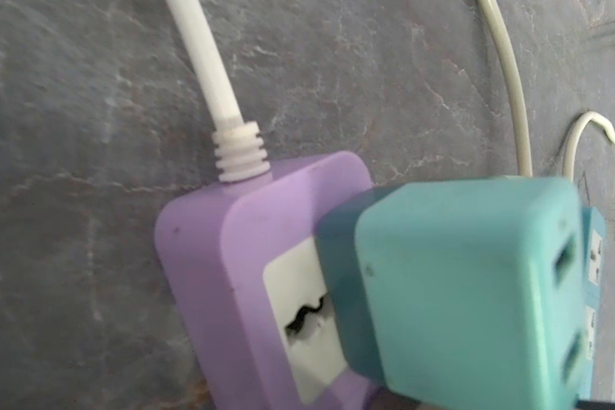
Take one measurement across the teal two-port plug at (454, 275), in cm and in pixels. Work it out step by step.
True span ≈ 4.2 cm
Endpoints: (441, 408), (465, 180)
Span in the image = √((465 - 441)² + (408 - 180)²) = 229 px
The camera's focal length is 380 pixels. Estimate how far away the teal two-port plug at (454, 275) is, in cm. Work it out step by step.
Depth = focal length · true span / span in the image = 380 · 4.2 / 229 = 7.0 cm
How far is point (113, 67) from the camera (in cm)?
8.8
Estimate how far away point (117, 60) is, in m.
0.089
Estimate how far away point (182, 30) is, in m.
0.090
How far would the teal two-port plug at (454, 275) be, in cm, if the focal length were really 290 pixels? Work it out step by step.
Depth = focal length · true span / span in the image = 290 · 4.2 / 229 = 5.3 cm
